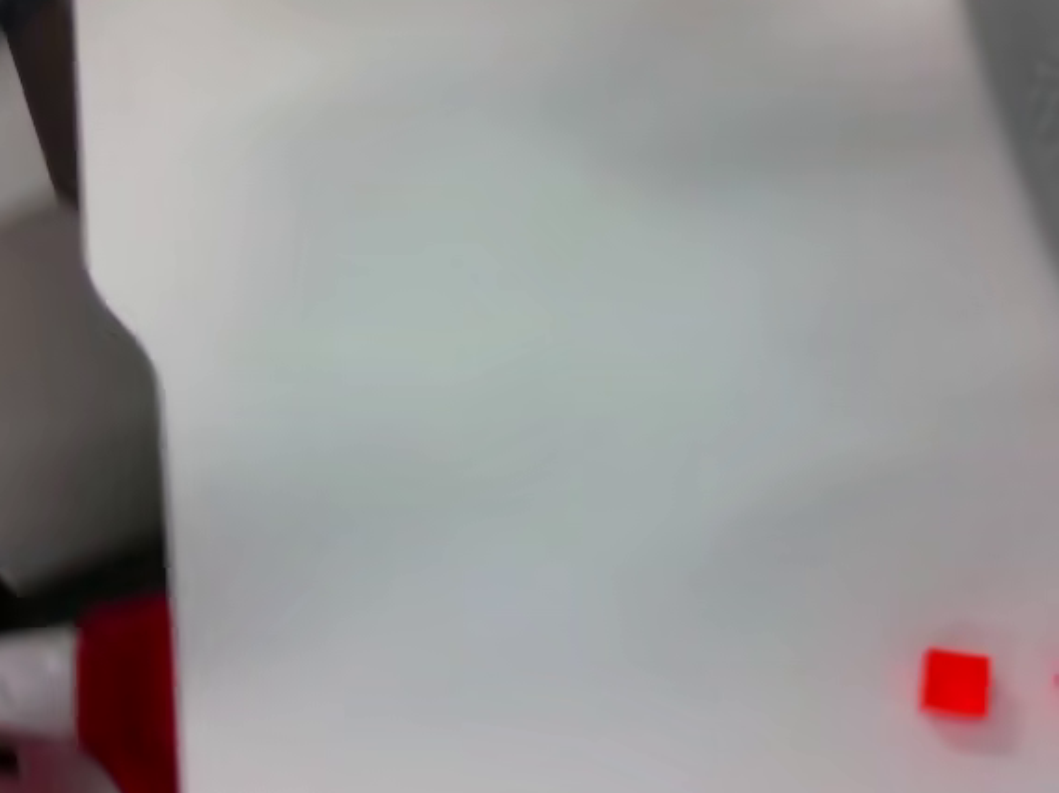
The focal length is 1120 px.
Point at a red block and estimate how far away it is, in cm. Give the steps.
Location: (957, 678)
Edges: (952, 716), (959, 653)
Apparent size = sqrt((959 - 952)^2 + (716 - 653)^2) = 63 px
Real size: about 1.6 cm
Distance = focal length * real size / apparent size = 1120 * 1.6 / 63 = 28.4 cm
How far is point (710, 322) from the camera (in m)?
0.346
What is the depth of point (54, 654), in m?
0.854
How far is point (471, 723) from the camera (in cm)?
31.7
